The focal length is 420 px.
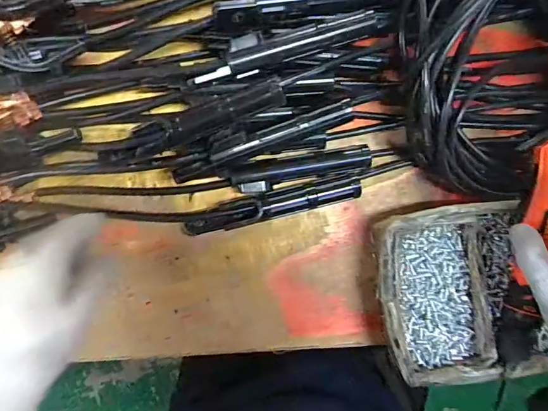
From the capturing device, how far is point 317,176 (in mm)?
464

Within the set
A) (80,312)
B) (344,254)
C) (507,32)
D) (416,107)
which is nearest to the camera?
(80,312)

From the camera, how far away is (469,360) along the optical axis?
44.8 centimetres

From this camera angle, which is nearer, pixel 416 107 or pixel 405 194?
pixel 416 107

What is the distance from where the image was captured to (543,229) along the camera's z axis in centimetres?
42.1

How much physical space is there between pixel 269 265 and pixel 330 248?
0.07m

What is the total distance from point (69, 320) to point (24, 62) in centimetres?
22.9

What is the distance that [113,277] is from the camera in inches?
17.42

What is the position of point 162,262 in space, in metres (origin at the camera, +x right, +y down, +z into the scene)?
(-0.120, 0.062, 0.455)

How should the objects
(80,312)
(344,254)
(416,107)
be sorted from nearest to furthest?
(80,312), (416,107), (344,254)

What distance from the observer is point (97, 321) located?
0.43 m

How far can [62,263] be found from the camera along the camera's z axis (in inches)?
12.52

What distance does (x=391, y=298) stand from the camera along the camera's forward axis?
427 millimetres

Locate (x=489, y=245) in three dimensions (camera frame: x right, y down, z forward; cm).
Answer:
(23.7, 4.4, 46.4)

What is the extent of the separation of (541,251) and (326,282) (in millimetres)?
210

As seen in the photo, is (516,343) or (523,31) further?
(523,31)

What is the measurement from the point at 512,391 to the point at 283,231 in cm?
29.4

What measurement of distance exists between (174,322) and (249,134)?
0.706 feet

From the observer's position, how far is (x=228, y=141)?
1.355 feet

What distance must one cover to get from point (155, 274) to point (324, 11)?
319mm

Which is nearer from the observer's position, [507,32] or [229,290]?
[229,290]

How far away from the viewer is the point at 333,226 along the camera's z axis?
480 millimetres

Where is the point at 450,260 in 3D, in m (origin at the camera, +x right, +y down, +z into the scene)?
(0.190, 0.059, 0.455)
